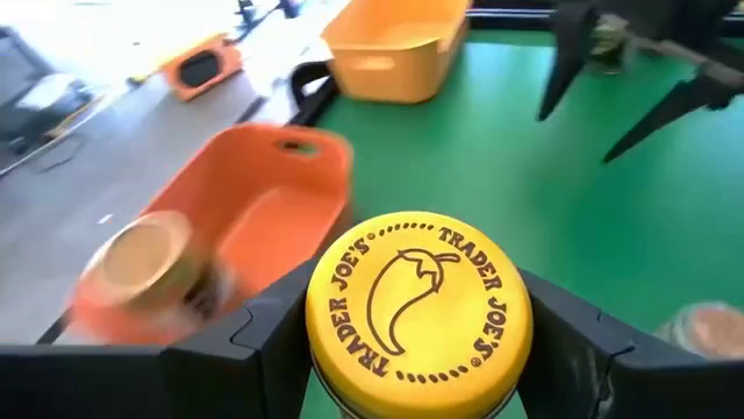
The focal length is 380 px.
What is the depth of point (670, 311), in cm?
24.7
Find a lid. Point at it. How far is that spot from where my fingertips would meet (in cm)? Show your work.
Where the fingertips would meet: at (410, 279), depth ≈ 11.0 cm
Lid: at (420, 314), depth ≈ 7.6 cm
Forward = object depth - fingertip depth = 7.6 - 11.0 = -3.4 cm
Right of the fingertips ≈ -0.1 cm
Down from the fingertips ≈ 0.1 cm
Straight-line distance = √(forward² + right² + down²) = √((-3.4)² + (-0.1)² + 0.1²) = 3.4 cm
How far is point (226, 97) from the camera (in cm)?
216.6
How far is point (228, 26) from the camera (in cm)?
264.6
